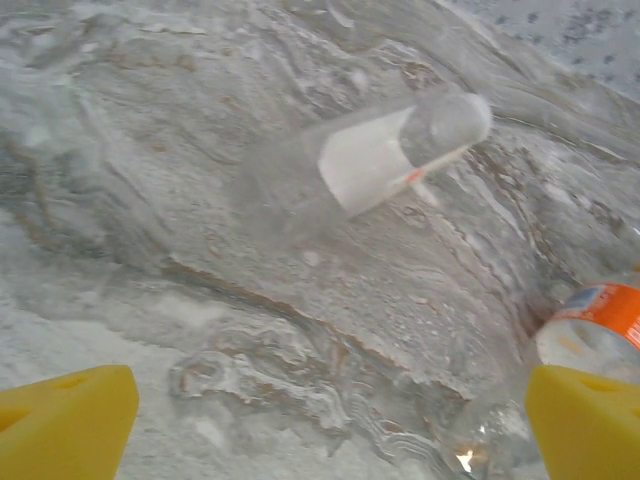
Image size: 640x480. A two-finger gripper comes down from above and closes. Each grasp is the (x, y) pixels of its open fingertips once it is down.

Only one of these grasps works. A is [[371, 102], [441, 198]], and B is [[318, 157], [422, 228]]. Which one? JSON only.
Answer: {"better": "A", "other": "slips"}

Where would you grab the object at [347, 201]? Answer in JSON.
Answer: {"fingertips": [[377, 108], [432, 193]]}

